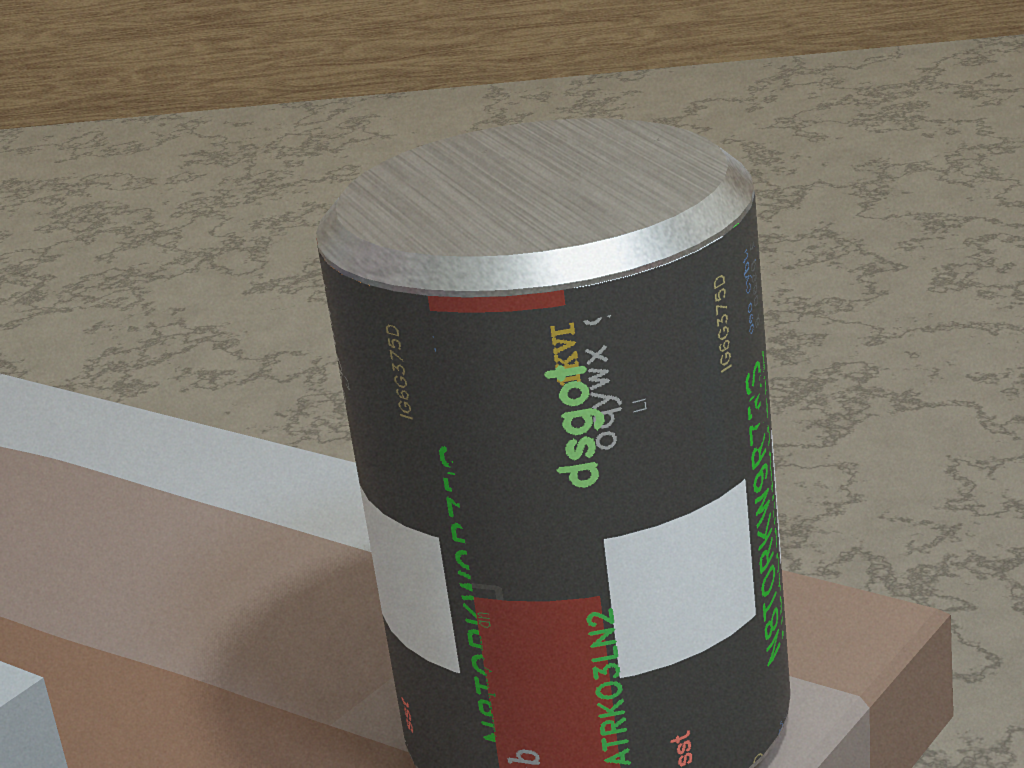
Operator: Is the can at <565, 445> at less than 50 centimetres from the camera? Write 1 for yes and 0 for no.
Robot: 1
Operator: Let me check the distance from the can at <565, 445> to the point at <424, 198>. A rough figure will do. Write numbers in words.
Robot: Five centimetres
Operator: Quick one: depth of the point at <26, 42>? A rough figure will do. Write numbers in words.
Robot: Three hundred seventy-one centimetres
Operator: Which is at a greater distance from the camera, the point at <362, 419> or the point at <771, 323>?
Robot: The point at <771, 323>
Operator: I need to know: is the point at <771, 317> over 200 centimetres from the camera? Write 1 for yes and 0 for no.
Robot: 1
